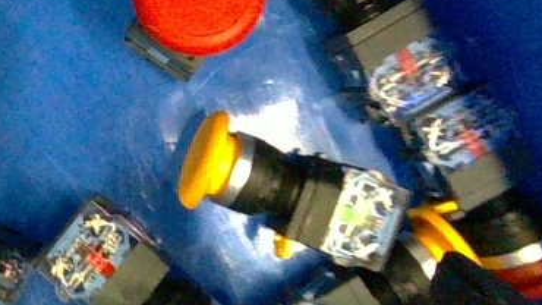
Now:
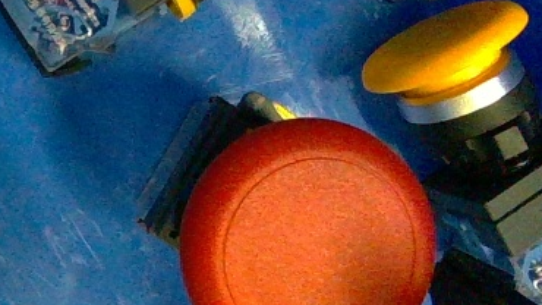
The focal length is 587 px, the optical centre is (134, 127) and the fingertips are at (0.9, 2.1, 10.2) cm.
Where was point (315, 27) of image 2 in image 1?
out of view
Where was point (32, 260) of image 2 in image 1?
[58, 77]
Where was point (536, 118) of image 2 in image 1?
out of view
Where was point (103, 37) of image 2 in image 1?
out of view
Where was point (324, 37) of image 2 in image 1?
out of view
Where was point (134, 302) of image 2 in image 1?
[123, 109]
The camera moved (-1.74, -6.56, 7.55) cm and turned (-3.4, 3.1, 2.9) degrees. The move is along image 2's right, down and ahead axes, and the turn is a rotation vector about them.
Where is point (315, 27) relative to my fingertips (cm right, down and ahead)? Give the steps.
In image 1: out of view, so can't triangulate
Depth by eye ≈ 15.4 cm
Right of the camera = (x - centre x) * depth / focal length = (315 - 134) * 15.4 / 587 = 4.7 cm
Down from the camera = (y - centre y) * depth / focal length = (27 - 127) * 15.4 / 587 = -2.6 cm
From the fingertips = (right, down, depth) - fingertips = (4.7, -2.6, 15.4) - (0.9, 2.1, 10.2) = (3.8, -4.7, 5.2) cm
Would closing now pinch that exact spot? no
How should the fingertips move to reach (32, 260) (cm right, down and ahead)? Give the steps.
In image 1: (58, 77)
Lens distortion: small
With the camera's turn undone = (58, 77) rotated by (3.4, -3.1, -2.9) degrees = (21, 46)
Shift in y = 46 - 260 = -214 px
Pixels from centre = 46 - 127 = -81 px
Depth = (focal length * move down - pixels from centre * move ahead) / shift = (587 * (-6.56) - (-81) * 7.55) / (-214) = (-3850.72 - (-611.55)) / (-214) = -3239.17 / (-214) = 15.1 cm
Right of the camera = (x - centre x) * depth / focal length = (32 - 134) * 15.1 / 587 = -2.6 cm
Down from the camera = (y - centre y) * depth / focal length = (260 - 127) * 15.1 / 587 = 3.4 cm
From the fingertips = (right, down, depth) - fingertips = (-2.6, 3.4, 15.1) - (0.9, 2.1, 10.2) = (-3.5, 1.3, 4.9) cm
Would closing now pinch that exact spot? no
